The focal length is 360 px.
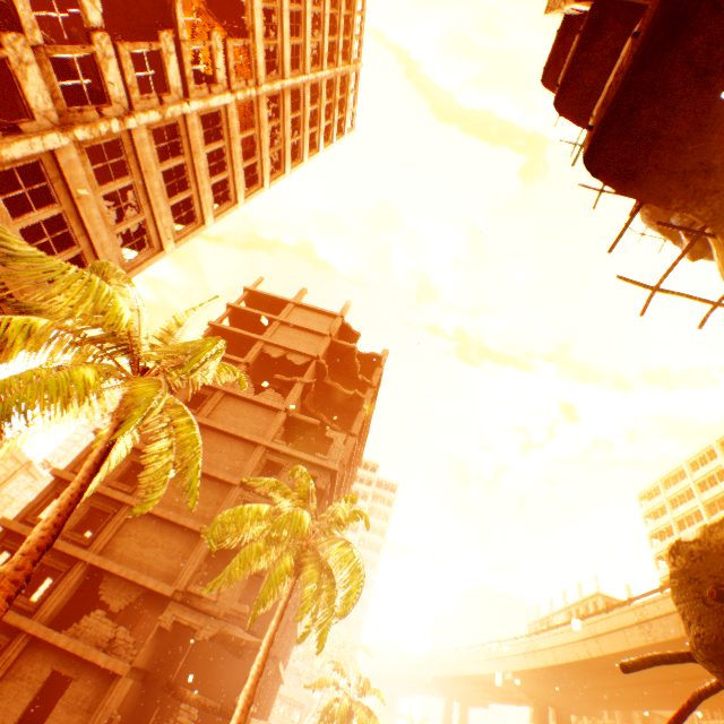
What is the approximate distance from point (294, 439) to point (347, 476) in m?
10.2

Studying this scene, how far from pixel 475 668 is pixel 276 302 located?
58.3 metres

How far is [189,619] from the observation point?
17.5m

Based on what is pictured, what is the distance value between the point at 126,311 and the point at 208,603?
16606 mm

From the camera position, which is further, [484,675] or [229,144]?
[484,675]

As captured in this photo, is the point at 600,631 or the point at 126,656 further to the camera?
the point at 600,631

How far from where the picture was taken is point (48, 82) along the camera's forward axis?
10039 millimetres

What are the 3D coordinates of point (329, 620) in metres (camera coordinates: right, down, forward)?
(-1.15, 9.20, 12.89)

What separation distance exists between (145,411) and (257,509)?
8.09 m

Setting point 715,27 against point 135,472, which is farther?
point 135,472

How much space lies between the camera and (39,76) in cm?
970

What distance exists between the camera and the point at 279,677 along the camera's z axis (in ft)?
101

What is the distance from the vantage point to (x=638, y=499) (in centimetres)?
5559

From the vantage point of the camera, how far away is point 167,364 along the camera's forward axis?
9.91m

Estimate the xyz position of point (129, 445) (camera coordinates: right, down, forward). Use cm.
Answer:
(-677, 242, 1054)

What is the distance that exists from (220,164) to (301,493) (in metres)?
17.2

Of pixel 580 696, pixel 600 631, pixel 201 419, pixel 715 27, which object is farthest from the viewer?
pixel 580 696

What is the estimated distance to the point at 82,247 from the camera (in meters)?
12.2

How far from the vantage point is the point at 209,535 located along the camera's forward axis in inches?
509

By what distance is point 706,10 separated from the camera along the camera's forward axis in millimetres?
2172

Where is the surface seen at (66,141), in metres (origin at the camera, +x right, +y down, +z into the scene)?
(-8.67, -6.45, 10.61)

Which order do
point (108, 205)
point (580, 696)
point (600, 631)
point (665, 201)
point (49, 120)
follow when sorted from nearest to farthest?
1. point (665, 201)
2. point (49, 120)
3. point (108, 205)
4. point (600, 631)
5. point (580, 696)

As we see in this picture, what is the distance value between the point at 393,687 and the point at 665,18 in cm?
10586
